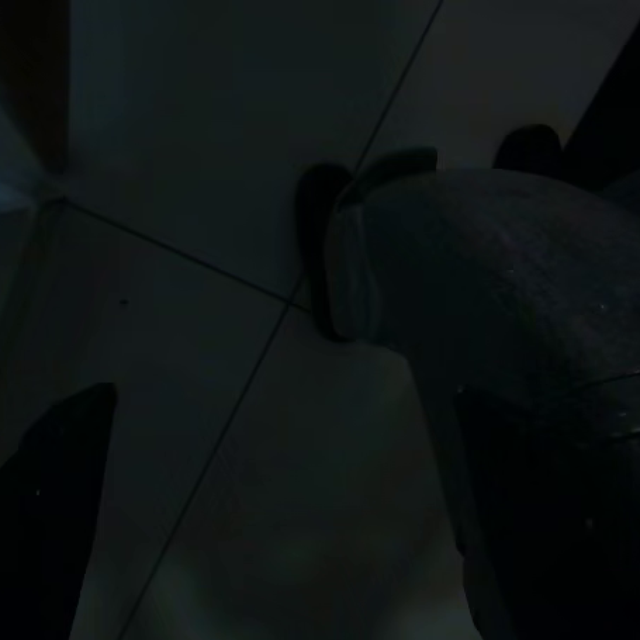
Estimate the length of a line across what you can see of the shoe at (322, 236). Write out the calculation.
True size: about 17.3 cm
Edges: (321, 333), (324, 164)
Size in pixels = sqrt((324 - 321)^2 + (333 - 164)^2) = 169 px
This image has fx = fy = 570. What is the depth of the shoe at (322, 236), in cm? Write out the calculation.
Depth = focal length * true size / size in pixels = 570 * 17.3 / 169 = 58.3 cm
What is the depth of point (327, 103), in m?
0.545
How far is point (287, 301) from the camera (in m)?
0.600
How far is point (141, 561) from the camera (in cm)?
68.9
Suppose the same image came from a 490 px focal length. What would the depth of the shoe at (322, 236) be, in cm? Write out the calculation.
Depth = focal length * true size / size in pixels = 490 * 17.3 / 169 = 50.2 cm
